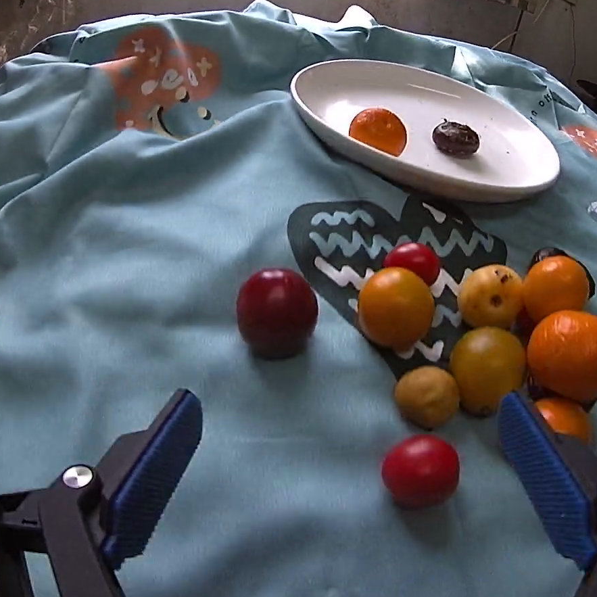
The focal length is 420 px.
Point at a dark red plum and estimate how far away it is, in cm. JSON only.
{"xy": [276, 312], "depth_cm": 17.5}
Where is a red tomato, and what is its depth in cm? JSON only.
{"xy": [419, 469], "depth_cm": 14.3}
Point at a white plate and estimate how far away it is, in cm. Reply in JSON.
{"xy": [518, 167], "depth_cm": 36.3}
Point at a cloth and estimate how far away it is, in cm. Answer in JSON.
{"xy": [77, 290], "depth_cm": 18.2}
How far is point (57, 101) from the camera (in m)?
0.24
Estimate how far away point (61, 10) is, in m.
0.68
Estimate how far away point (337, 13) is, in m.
0.99
